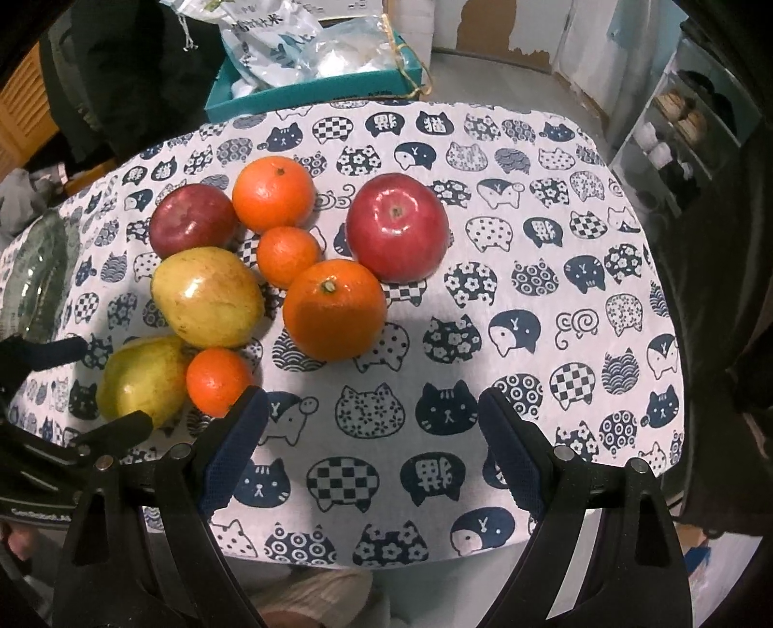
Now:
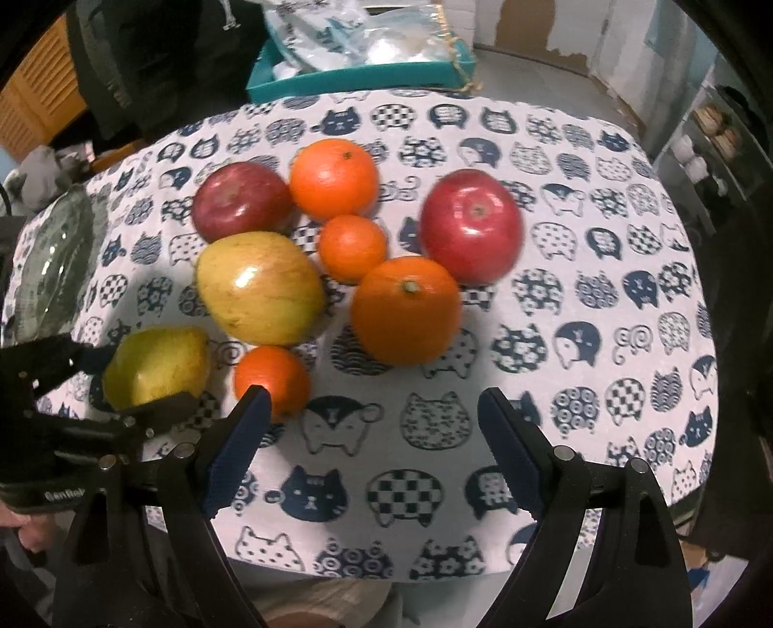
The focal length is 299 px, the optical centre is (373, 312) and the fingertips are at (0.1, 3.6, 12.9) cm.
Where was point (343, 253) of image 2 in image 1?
[277, 261]
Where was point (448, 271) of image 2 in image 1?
[370, 270]
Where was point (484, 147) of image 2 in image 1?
[419, 150]
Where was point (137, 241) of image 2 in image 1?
[106, 261]
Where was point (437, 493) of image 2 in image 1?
[374, 480]
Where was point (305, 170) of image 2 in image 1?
[245, 188]
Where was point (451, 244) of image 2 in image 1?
[372, 245]
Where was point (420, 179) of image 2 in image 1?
[356, 187]
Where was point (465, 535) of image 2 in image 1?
[405, 520]
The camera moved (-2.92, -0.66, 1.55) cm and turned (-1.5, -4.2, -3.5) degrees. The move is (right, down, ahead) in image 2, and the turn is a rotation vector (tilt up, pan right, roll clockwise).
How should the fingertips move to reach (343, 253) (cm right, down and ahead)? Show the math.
Match in image 1: (277, 261)
Lens distortion: too large to triangulate
Depth ≈ 17.6 cm
Right of the camera = (x - centre x) * depth / focal length = (343 - 373) * 17.6 / 299 = -1.8 cm
Down from the camera = (y - centre y) * depth / focal length = (253 - 312) * 17.6 / 299 = -3.5 cm
From the fingertips = (right, down, depth) - fingertips = (-1.8, -3.5, 17.6) - (0.1, 3.6, 12.9) = (-1.9, -7.1, 4.7) cm
Between the fingers? no
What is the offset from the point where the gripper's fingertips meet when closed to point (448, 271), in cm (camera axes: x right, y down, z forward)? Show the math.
Match in image 1: (370, 270)
Lens distortion: small
Corrected for the turn = (370, 270) rotated by (1.5, 4.2, 3.5) degrees = (395, 262)
Disparity in x = 395 - 448 = -53 px
Pixels from centre = 395 - 373 = 22 px
Depth = (focal length * move right - pixels from centre * move ahead) / disparity = (299 * (-2.92) - 22 * 1.55) / (-53) = (-873.08 - 34.1) / (-53) = -907.18 / (-53) = 17.1 cm
Right of the camera = (x - centre x) * depth / focal length = (448 - 373) * 17.1 / 299 = 4.3 cm
Down from the camera = (y - centre y) * depth / focal length = (271 - 312) * 17.1 / 299 = -2.3 cm
From the fingertips = (right, down, depth) - fingertips = (4.3, -2.3, 17.1) - (0.1, 3.6, 12.9) = (4.2, -5.9, 4.2) cm
Between the fingers? no
